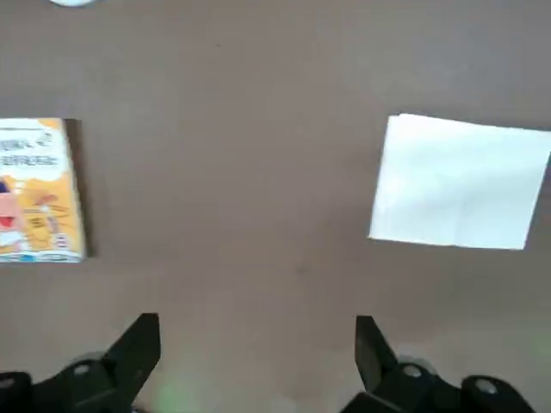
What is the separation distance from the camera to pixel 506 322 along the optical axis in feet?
2.098

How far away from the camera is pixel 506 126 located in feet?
1.799

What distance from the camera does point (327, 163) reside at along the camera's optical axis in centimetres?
55.7

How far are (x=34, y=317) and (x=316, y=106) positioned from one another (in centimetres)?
63.8

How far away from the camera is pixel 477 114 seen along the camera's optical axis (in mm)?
542

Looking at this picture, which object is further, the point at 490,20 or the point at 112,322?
the point at 112,322

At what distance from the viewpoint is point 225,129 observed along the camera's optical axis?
540 millimetres

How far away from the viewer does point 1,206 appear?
537 mm

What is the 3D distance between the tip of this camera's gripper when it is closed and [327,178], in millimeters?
431

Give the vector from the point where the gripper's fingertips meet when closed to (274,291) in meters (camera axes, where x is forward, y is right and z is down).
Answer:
(0.457, 0.003, 0.096)

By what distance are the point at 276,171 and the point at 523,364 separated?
630 mm

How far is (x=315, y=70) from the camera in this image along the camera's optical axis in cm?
52.0

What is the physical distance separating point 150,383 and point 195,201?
0.388 meters

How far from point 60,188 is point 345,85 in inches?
19.05

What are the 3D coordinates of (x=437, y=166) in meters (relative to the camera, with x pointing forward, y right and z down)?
(0.555, 0.268, -0.075)

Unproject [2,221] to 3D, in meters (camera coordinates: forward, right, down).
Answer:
(0.544, -0.452, 0.017)

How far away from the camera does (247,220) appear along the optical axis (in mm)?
578

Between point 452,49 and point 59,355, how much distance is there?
882mm

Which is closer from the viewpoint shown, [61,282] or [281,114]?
[281,114]

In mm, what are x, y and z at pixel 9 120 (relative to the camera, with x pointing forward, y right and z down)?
(504, -406, -138)

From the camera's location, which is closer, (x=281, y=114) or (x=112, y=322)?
(x=281, y=114)

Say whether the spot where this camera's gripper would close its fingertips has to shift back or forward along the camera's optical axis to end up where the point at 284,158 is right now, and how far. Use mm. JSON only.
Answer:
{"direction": "forward", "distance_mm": 397}

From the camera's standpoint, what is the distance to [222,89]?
52.4 centimetres

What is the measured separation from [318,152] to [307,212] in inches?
4.08

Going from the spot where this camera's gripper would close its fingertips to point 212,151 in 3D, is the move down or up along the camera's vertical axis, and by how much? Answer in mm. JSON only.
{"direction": "up", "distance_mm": 148}
